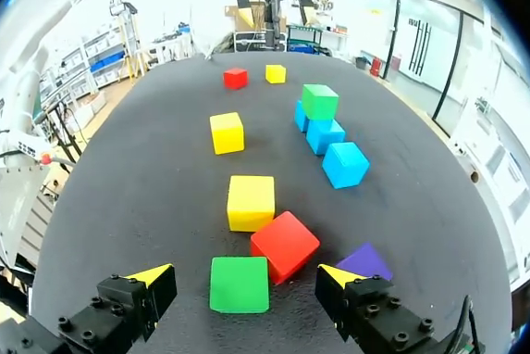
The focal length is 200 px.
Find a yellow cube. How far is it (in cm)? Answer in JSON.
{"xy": [252, 203], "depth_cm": 12.2}
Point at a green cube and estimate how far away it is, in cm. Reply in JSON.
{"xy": [240, 286], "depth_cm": 9.2}
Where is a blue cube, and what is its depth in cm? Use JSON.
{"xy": [346, 164], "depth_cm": 14.8}
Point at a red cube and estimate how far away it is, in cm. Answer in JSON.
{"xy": [285, 242], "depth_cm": 10.7}
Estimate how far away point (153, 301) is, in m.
0.075
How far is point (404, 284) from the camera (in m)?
0.111
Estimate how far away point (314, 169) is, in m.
0.183
